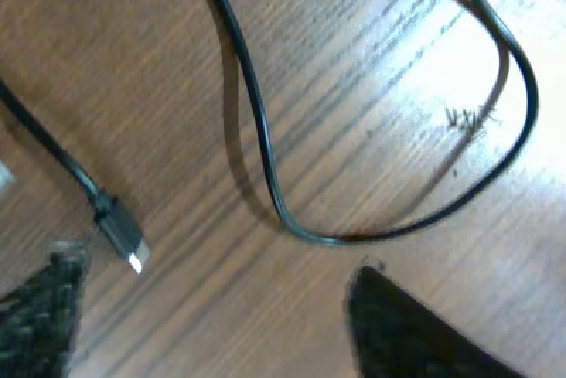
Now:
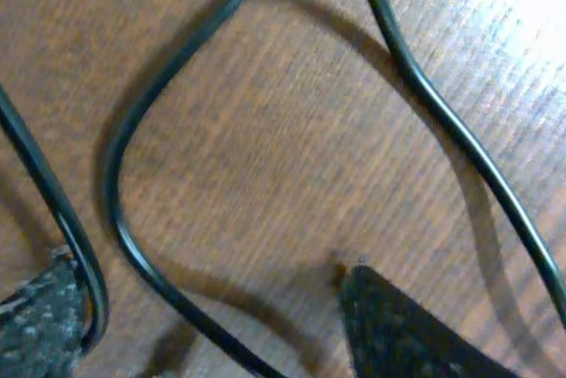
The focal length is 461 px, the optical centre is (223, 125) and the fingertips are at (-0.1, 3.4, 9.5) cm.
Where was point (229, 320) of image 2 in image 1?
[45, 121]
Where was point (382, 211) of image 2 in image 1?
[175, 65]
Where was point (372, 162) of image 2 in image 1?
[175, 27]
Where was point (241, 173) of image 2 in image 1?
[78, 9]
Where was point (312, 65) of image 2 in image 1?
out of view
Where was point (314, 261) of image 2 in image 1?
[118, 91]
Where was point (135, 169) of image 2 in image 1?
out of view
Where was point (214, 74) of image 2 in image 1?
out of view
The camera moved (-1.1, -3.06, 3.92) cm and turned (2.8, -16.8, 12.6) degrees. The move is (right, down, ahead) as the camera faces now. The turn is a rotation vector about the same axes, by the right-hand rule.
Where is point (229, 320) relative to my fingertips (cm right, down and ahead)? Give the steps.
In image 1: (45, 121)
Lens distortion: small
Without the rotation = (45, 121) rotated by (-2.8, 16.8, -12.6) degrees = (193, 165)
Shift in y = 165 − 320 = -155 px
Pixels from centre = 165 − 125 = 40 px
Depth = (focal length × move down − pixels from centre × move ahead) / shift = (461 × (-3.06) − 40 × 3.92) / (-155) = (-1410.66 − 156.8) / (-155) = -1567.46 / (-155) = 10.1 cm
Right of the camera = (x − centre x) × depth / focal length = (229 − 223) × 10.1 / 461 = 0.1 cm
Down from the camera = (y − centre y) × depth / focal length = (320 − 125) × 10.1 / 461 = 4.3 cm
Offset = (right, down, depth) − fingertips = (0.1, 4.3, 10.1) − (-0.1, 3.4, 9.5) = (0.2, 0.9, 0.6) cm
Between the fingers? maybe
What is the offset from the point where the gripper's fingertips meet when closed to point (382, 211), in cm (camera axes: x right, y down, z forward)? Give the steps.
In image 1: (175, 65)
Lens distortion: small
Without the rotation = (175, 65) rotated by (-2.8, 16.8, -12.6) degrees = (301, 84)
Shift in y = 84 − 211 = -127 px
Pixels from centre = 84 − 125 = -41 px
Depth = (focal length × move down − pixels from centre × move ahead) / shift = (461 × (-3.06) − (-41) × 3.92) / (-127) = (-1410.66 − (-160.72)) / (-127) = -1249.94 / (-127) = 9.8 cm
Right of the camera = (x − centre x) × depth / focal length = (382 − 223) × 9.8 / 461 = 3.4 cm
Down from the camera = (y − centre y) × depth / focal length = (211 − 125) × 9.8 / 461 = 1.8 cm
Offset = (right, down, depth) − fingertips = (3.4, 1.8, 9.8) − (-0.1, 3.4, 9.5) = (3.5, -1.6, 0.3) cm
Between the fingers? maybe
